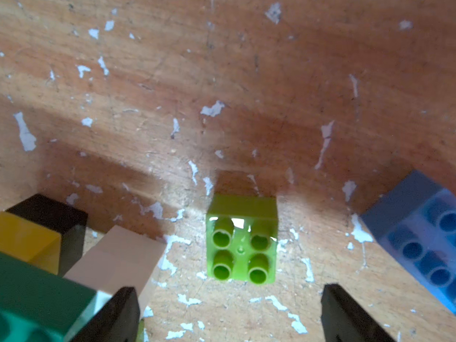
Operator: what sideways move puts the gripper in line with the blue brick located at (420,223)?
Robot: Centering the tool tip on the blue brick located at (420,223) calls for a sideways translation of 7.6 centimeters to the right.
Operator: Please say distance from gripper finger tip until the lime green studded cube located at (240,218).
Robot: From the fingertips, the distance to the lime green studded cube located at (240,218) comes to 2.9 centimeters.
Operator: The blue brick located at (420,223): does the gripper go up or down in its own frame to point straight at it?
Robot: In the gripper's own frame, pointing straight at the blue brick located at (420,223) requires the gripper to move up.
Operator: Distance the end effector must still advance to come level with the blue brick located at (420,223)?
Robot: Projected onto the approach axis, the distance from the fingertips to the blue brick located at (420,223) comes to 1.5 centimeters.
